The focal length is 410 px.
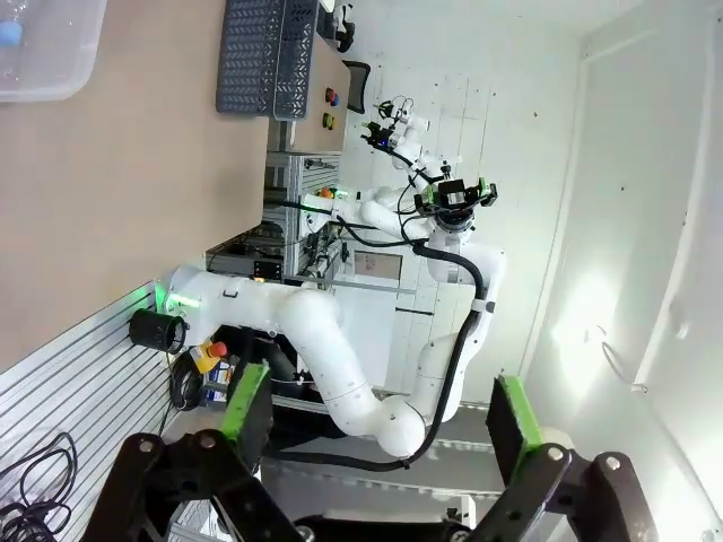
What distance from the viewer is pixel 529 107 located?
9.176ft

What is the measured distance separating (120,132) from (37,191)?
0.164 meters

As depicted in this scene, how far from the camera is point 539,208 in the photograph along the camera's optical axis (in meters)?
3.031

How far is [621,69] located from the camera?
2.248 m

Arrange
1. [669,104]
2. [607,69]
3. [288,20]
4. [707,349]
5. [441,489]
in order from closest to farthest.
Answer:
1. [288,20]
2. [707,349]
3. [669,104]
4. [607,69]
5. [441,489]

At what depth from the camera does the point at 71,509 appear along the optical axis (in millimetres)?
545

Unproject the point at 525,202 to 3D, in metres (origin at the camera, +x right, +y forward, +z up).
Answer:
(1.298, 3.030, 0.587)

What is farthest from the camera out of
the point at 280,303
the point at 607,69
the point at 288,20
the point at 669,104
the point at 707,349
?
the point at 607,69

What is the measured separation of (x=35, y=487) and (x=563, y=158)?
11.441ft

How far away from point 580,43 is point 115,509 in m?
3.649

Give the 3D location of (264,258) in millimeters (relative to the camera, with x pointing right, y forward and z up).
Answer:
(-519, 2160, 102)

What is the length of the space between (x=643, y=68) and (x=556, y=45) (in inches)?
32.39

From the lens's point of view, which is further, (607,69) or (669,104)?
(607,69)

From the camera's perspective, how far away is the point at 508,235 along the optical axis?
3128 millimetres

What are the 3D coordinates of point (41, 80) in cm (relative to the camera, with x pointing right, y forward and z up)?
(-35.0, 31.0, 21.4)

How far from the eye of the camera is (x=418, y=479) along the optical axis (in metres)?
3.099

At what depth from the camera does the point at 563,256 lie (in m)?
3.168

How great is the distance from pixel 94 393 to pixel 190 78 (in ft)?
2.016

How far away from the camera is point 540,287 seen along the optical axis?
10.594 ft

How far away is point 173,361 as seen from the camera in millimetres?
956

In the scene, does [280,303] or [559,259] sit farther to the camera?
[559,259]

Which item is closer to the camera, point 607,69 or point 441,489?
point 607,69

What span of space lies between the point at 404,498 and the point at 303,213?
7.761 feet
